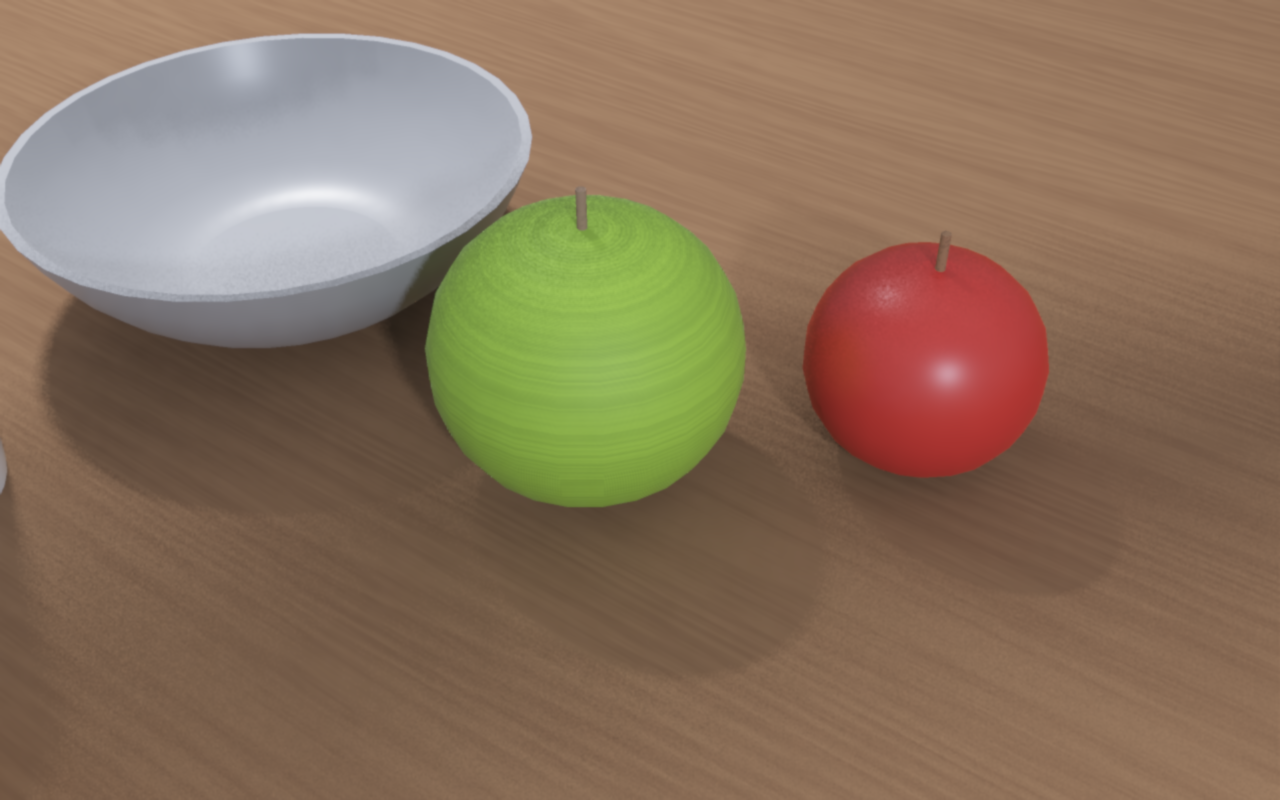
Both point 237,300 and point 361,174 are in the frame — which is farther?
point 361,174

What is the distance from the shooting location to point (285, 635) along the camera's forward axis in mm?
297

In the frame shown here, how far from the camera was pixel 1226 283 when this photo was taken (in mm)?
402

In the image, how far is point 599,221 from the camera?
11.69 inches

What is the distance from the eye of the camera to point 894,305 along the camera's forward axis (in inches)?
11.98

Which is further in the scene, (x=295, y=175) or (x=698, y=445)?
(x=295, y=175)

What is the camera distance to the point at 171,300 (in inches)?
12.64

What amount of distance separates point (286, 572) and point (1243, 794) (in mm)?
220

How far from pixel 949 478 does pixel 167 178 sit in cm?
26.8

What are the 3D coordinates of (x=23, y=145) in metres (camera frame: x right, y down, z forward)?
(-0.183, -0.076, 0.380)

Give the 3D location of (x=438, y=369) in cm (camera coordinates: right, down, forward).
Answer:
(-4.7, -0.7, 30.0)

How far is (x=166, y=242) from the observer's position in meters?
0.410

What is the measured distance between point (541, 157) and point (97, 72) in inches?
7.64

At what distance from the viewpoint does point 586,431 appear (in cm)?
28.5

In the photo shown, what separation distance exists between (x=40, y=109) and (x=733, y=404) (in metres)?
0.330

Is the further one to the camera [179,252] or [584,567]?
[179,252]

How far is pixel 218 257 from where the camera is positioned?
1.335 ft
